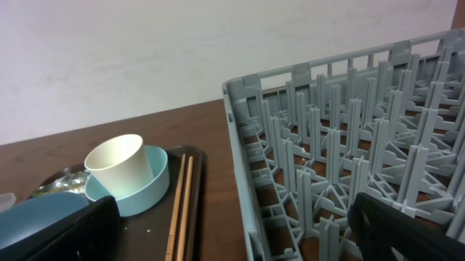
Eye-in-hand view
how much do i slide the jaws over and up or down so they're lined up on the chopstick at 170,249
Use millimetres. Digits only. Positive means right and up.
-69, -164
The light-blue bowl at 133,204: nearer than 500 millimetres to the end effector's fingertips? (Y/N)
Y
how far in front of the tool tip is the chopstick at 170,249, along the approach
Use millimetres. Digits only.
113
